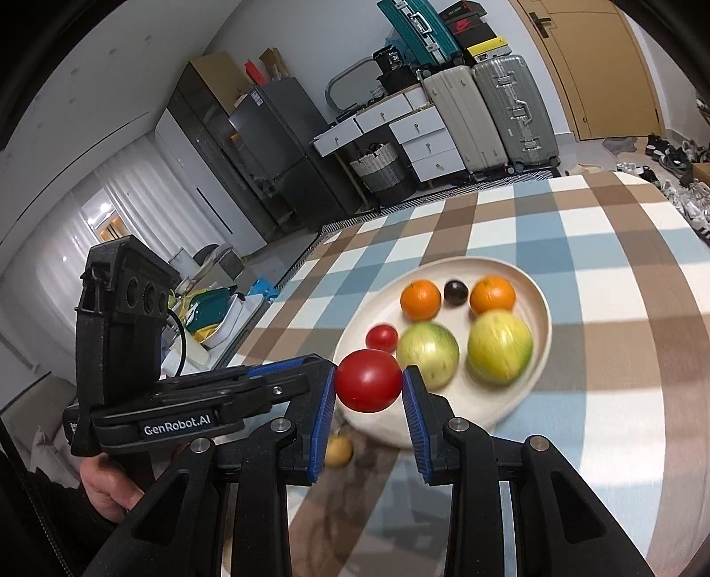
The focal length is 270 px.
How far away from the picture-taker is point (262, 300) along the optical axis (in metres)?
1.012

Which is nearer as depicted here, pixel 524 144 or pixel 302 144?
pixel 524 144

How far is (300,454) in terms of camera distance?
71 mm

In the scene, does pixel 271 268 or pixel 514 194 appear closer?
pixel 514 194

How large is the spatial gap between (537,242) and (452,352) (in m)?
0.218

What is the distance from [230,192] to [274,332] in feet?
13.557

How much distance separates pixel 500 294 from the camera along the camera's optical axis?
0.232 m

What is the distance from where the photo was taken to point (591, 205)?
0.939ft

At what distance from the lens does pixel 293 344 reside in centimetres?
42.7

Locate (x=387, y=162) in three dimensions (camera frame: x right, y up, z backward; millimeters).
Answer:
(181, 1311, -2225)

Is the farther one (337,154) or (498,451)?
(337,154)

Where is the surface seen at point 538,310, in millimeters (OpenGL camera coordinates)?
(154, -3, -211)

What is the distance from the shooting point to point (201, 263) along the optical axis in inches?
80.79

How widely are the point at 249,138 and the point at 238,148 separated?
0.597 meters

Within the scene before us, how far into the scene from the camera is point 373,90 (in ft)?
6.965

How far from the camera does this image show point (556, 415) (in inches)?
6.27

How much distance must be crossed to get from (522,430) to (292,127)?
3026 millimetres

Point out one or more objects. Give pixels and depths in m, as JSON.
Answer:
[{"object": "red tomato", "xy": [368, 380], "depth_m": 0.123}]
